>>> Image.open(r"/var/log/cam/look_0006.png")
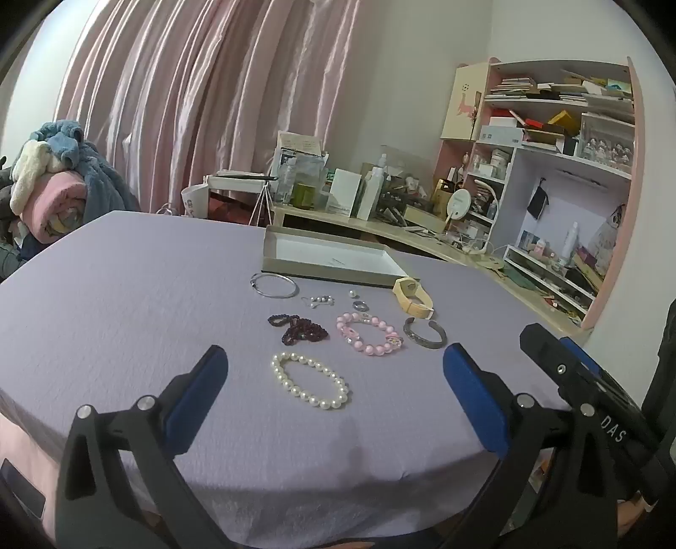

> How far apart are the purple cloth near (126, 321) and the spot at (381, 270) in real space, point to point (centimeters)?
47
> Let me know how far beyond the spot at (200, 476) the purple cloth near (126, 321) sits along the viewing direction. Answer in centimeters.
10
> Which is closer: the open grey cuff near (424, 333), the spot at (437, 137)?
open grey cuff near (424, 333)
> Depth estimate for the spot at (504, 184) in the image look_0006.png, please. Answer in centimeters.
96
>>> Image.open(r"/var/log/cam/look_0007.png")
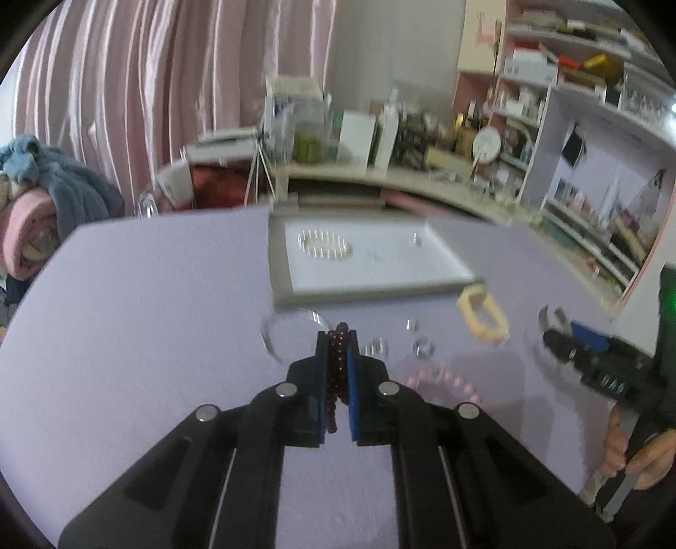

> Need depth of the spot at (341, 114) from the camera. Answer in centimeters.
75
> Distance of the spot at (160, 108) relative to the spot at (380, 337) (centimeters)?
108
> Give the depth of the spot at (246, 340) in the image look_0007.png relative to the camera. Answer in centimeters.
24
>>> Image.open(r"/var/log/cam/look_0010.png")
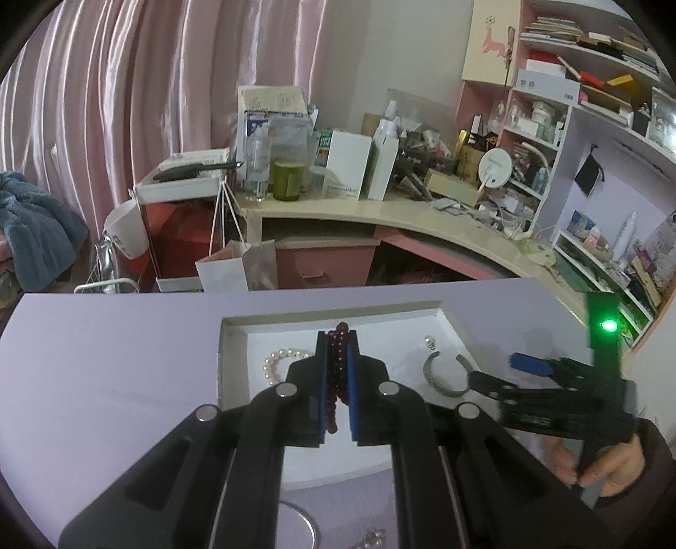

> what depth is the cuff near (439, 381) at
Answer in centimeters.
27
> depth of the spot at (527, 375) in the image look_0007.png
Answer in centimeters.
24
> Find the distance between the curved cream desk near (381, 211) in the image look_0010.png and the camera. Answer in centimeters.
71
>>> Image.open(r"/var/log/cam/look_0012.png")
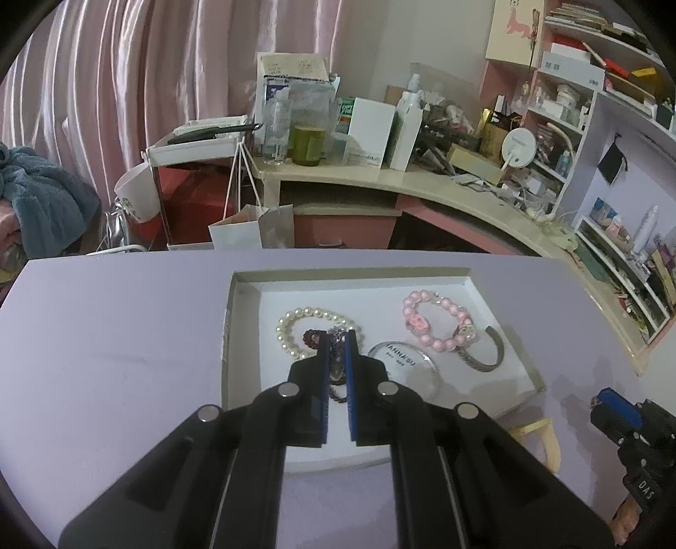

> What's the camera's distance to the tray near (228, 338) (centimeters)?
20
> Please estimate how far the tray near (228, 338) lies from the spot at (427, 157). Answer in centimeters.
84
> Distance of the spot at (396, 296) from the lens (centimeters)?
29
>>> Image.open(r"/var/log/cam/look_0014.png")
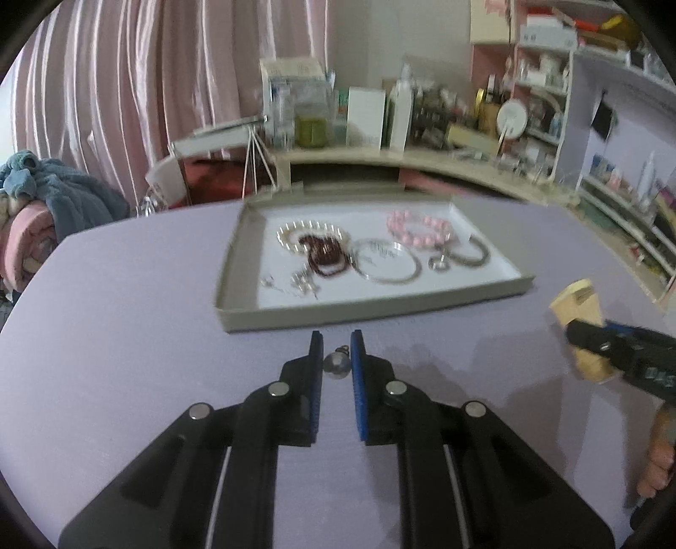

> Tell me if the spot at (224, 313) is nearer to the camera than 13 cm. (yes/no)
No.
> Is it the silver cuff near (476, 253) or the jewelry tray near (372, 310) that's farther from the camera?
silver cuff
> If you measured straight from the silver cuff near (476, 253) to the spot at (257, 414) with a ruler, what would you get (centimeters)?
30
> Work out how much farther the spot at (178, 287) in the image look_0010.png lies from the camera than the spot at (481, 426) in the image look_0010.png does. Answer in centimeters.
53
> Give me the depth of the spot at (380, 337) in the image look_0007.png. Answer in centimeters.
27
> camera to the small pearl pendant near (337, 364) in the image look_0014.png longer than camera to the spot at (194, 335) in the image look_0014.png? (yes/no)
No.
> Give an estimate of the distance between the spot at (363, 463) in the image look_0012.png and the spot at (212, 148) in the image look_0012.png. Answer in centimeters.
55
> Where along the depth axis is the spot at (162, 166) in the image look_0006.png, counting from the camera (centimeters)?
95
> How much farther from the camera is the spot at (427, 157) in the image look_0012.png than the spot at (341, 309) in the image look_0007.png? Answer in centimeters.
49
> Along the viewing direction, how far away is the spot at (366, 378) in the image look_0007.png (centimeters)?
8
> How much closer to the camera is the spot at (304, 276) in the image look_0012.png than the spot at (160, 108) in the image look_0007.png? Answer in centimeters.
39
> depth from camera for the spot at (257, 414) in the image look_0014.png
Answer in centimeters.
6
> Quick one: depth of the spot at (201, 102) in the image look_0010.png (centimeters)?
61
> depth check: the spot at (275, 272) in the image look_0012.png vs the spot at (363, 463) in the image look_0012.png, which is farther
spot at (275, 272) in the image look_0012.png
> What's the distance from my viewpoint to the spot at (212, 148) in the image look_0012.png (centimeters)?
43
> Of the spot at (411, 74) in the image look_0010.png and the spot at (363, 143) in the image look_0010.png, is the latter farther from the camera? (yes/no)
No.
